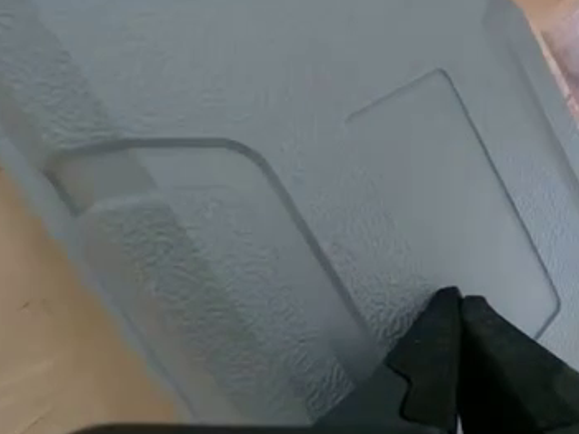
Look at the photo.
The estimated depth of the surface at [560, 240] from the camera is 13.2 centimeters.
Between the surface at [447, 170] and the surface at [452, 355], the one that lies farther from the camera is the surface at [447, 170].
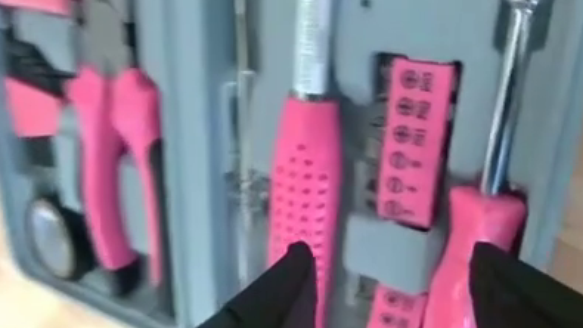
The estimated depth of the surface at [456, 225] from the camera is 12.9 centimeters.
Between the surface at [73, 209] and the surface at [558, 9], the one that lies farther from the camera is the surface at [73, 209].
